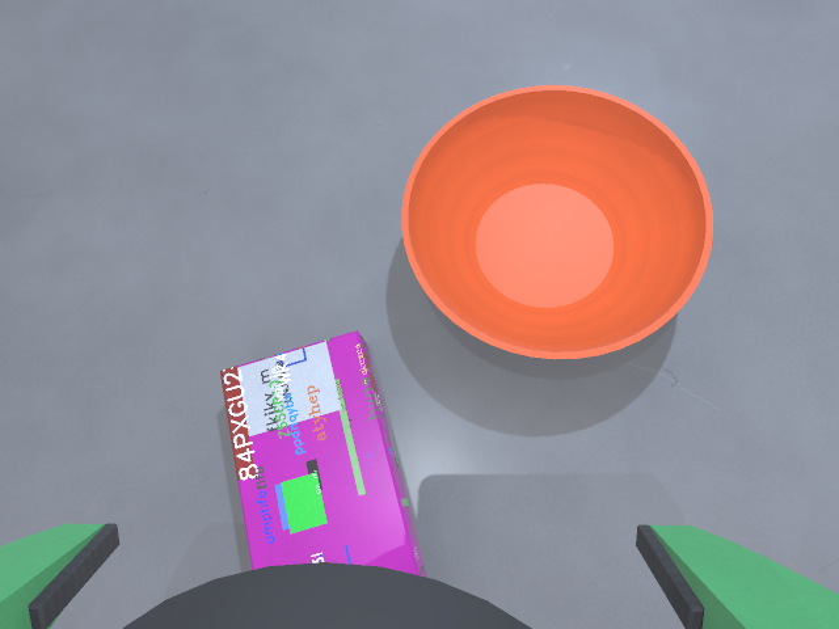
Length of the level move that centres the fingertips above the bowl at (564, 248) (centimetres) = 10
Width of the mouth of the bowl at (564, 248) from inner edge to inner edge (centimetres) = 9
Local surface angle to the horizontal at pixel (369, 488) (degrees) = 0
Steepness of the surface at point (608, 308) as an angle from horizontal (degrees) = 39
